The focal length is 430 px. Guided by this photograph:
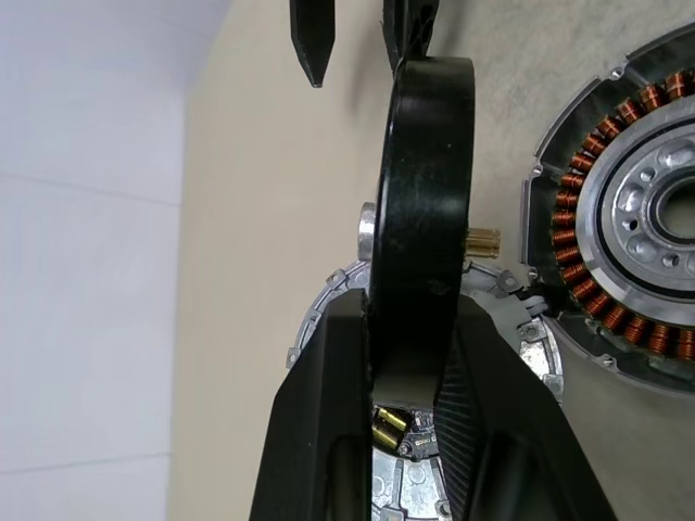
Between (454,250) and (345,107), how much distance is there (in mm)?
255

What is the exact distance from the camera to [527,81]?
18.6 centimetres

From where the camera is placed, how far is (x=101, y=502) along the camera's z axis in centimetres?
51.6

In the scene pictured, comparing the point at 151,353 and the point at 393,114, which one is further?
the point at 151,353

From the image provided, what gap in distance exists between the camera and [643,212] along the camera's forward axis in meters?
0.13

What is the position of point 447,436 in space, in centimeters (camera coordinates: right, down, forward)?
(1.7, 3.0, 7.3)

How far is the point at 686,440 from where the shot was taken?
4.91 inches

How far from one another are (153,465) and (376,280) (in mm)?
611

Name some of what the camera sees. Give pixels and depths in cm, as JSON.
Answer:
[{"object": "thick black disc", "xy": [424, 217], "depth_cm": 6.8}]

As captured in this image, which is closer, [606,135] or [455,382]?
[455,382]

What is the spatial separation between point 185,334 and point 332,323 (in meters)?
0.59

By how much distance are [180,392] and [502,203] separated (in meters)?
0.54

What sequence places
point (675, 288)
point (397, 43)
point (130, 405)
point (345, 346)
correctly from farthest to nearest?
point (130, 405)
point (397, 43)
point (675, 288)
point (345, 346)

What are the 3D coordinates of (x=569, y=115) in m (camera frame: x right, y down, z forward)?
(0.078, -0.052, 0.148)

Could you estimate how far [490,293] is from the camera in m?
0.14

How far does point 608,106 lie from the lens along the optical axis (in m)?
0.14

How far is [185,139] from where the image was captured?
729 mm

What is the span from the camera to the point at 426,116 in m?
0.07
